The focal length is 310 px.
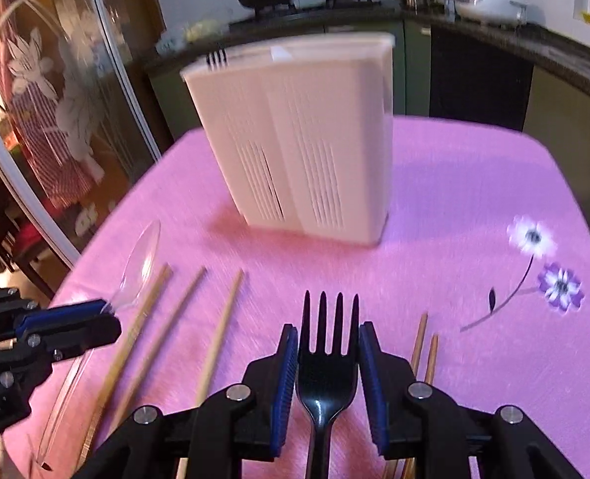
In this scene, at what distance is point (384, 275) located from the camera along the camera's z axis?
22.6 centimetres

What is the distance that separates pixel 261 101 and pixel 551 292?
25.9 cm

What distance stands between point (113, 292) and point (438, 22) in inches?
51.98

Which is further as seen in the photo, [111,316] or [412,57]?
[412,57]

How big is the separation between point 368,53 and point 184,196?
0.943 ft

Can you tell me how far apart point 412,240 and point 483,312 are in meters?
0.09

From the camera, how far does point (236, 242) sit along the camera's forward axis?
0.28m

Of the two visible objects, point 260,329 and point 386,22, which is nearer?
point 260,329

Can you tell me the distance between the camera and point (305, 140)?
0.19 meters

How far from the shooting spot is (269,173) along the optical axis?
0.23 m

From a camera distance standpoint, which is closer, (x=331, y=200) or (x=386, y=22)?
(x=331, y=200)

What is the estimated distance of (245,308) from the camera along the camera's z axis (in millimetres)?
232

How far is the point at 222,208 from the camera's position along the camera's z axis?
32.7 cm

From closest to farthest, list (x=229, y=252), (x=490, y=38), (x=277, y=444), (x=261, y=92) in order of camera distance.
(x=277, y=444), (x=261, y=92), (x=229, y=252), (x=490, y=38)

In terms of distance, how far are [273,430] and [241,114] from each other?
187 mm

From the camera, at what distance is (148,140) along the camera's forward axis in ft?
4.15

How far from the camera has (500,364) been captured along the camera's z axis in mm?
156

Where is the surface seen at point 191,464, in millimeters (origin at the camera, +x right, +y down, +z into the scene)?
(-24, 48, 51)

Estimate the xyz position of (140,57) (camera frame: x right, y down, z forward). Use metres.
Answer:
(-0.821, -0.949, 1.235)

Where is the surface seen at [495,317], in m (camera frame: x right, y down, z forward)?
(0.143, 0.054, 0.179)

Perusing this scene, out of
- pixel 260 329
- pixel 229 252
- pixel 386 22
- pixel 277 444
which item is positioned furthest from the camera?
pixel 386 22

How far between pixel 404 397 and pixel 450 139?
36.7 centimetres

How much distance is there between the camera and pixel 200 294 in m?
0.25
